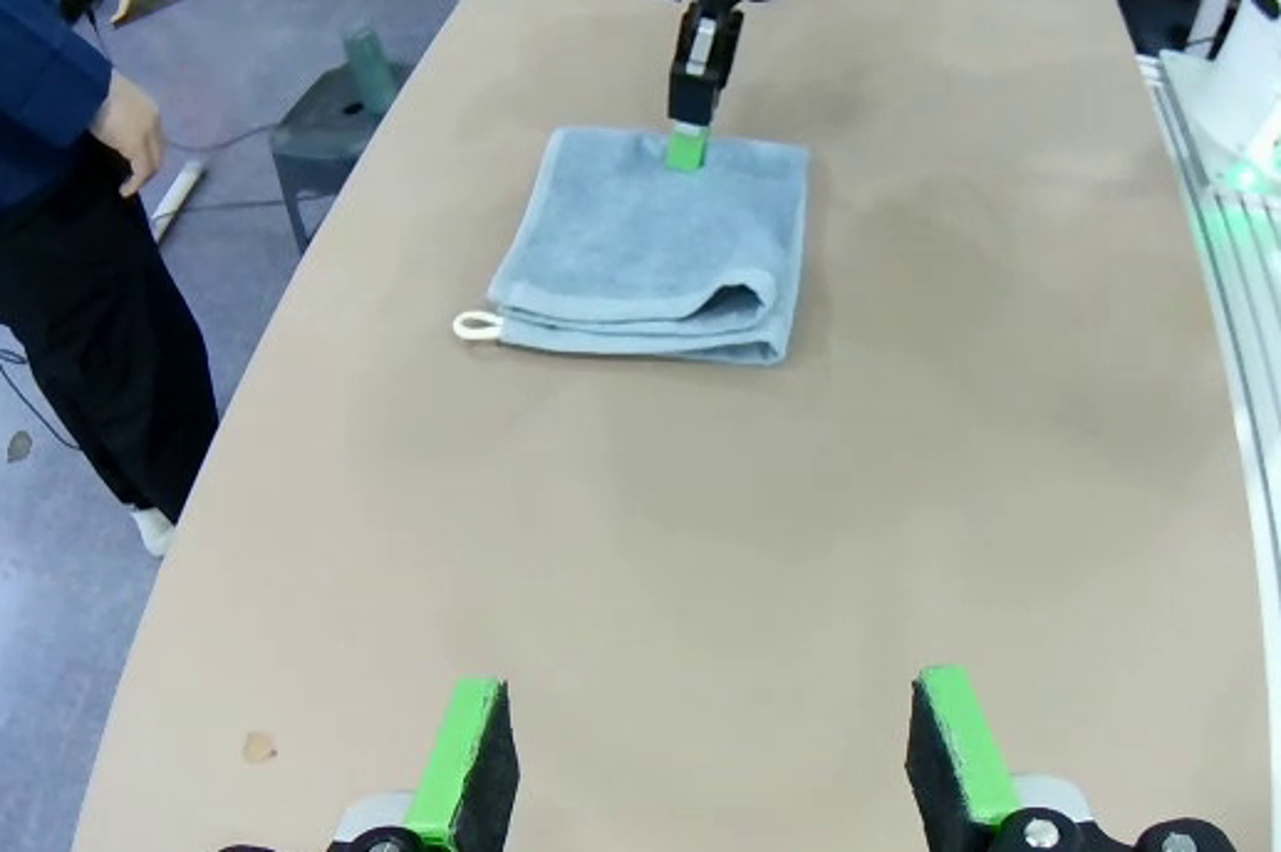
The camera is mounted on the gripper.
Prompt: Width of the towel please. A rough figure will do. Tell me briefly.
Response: The estimated width of the towel is 181 mm.

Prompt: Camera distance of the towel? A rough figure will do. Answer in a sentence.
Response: The distance between the camera and the towel comes out to 539 mm.

